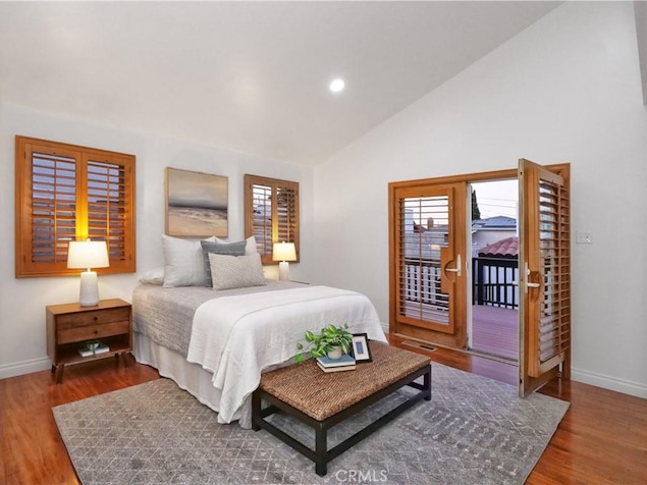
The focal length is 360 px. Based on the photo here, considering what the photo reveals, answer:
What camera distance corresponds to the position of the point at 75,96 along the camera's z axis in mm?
3179

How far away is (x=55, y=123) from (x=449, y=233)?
4.11m

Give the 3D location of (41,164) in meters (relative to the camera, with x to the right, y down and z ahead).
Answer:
(-2.52, -0.70, 3.21)

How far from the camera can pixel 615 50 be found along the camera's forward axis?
116 inches

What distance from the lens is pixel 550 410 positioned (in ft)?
8.50

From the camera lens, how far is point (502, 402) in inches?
106

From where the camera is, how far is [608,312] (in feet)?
9.93

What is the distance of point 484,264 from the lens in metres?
6.58

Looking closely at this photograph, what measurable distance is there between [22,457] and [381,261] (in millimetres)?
3786

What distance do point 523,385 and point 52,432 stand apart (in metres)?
3.28

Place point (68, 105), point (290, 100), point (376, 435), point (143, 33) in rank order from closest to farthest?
1. point (376, 435)
2. point (143, 33)
3. point (68, 105)
4. point (290, 100)

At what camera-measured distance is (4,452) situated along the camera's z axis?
6.72ft

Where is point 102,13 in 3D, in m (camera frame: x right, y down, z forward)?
(-1.54, -1.59, 2.51)

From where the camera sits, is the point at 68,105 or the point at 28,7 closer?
the point at 28,7

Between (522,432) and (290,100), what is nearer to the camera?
(522,432)

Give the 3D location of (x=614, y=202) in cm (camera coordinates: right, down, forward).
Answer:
(242, -33, 298)

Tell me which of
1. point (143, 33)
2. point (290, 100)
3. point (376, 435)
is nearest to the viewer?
point (376, 435)

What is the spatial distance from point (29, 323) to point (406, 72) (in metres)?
4.34

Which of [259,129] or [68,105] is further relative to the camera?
[259,129]

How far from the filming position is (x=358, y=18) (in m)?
2.99

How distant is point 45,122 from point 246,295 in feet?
8.04

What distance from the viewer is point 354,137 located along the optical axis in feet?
16.1

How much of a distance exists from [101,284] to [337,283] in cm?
300
